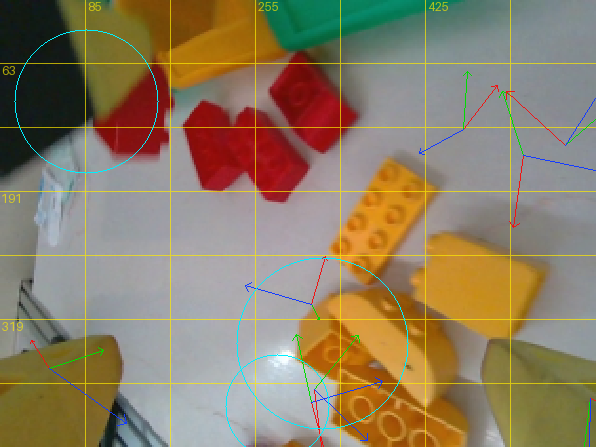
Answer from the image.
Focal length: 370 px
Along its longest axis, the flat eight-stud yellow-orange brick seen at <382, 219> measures 61 mm.
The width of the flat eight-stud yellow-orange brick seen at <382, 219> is 31 mm.
